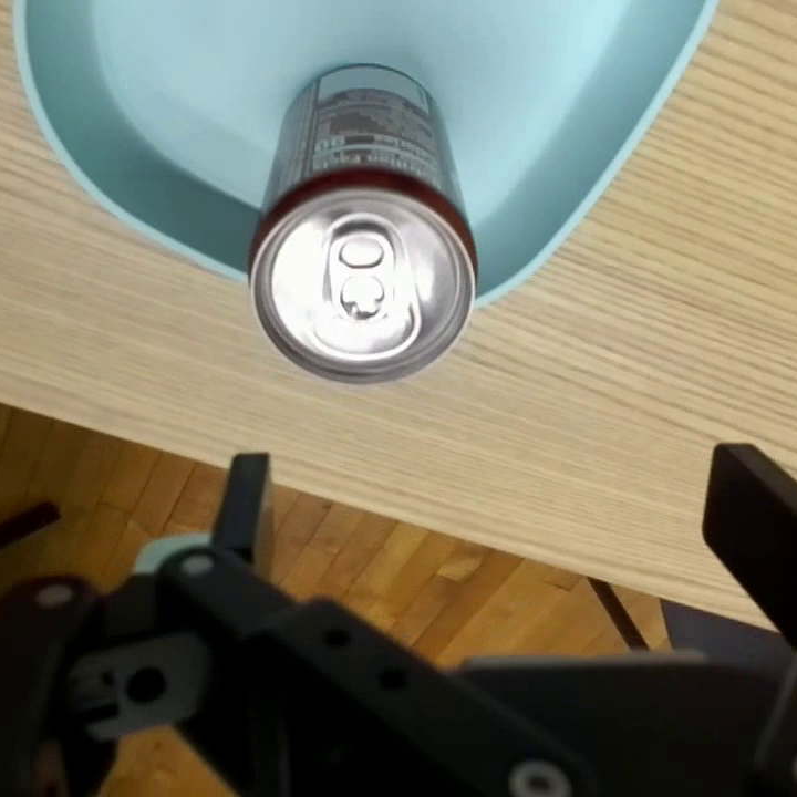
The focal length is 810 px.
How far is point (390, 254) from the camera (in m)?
0.182
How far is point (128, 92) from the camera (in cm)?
26.7
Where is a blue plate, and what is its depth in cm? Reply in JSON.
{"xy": [161, 79], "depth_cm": 26.6}
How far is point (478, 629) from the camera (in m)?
1.491
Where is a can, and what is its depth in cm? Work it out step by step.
Location: (362, 269)
Edges: (251, 252), (462, 200)
Span in the image = sqrt((462 - 251)^2 + (252 - 200)^2) = 217 px
Real span ≈ 4.9 cm
Depth = focal length * real span / span in the image = 810 * 4.9 / 217 = 18.3 cm
